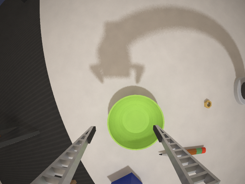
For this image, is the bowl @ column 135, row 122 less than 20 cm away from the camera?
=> no
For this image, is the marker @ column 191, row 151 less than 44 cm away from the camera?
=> yes
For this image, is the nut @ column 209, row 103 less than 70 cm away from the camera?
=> yes
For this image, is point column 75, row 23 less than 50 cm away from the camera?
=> yes
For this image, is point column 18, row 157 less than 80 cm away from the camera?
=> no
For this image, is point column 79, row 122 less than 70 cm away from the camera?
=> yes
